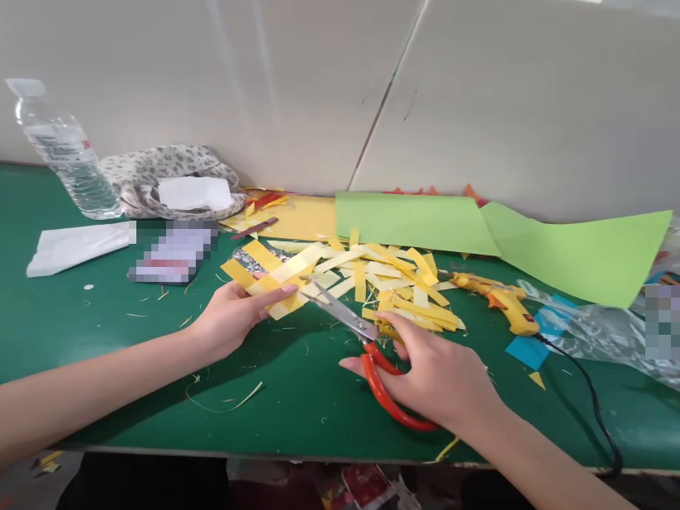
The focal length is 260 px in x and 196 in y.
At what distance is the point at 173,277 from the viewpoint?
32.3cm

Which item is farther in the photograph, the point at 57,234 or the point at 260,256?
the point at 57,234

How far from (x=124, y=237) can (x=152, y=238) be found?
0.04 metres

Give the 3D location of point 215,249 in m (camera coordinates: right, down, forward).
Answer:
(-0.205, -0.014, 0.400)

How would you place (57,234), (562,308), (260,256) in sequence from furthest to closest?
(562,308)
(57,234)
(260,256)

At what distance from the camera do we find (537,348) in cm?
37.3

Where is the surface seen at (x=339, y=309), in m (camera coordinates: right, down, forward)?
(-0.001, 0.068, 0.245)

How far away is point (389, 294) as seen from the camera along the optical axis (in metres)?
0.38

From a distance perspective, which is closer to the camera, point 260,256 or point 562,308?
point 260,256

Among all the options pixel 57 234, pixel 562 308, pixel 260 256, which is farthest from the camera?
pixel 562 308

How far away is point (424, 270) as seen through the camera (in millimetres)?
435

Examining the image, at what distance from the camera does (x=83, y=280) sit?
28.1cm

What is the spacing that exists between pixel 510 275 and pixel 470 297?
122 mm

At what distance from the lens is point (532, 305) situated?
44.7 cm

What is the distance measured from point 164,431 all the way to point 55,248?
1.159 feet

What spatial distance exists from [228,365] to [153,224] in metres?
0.32

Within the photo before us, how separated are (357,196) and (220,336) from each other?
19.16 inches

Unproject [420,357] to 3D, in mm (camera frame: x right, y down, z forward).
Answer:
(68, 115, 231)

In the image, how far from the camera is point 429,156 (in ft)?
1.87

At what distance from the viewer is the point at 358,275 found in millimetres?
397

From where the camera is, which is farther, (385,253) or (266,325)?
(385,253)

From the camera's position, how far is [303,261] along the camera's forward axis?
26.9 cm

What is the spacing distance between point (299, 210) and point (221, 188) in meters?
0.16
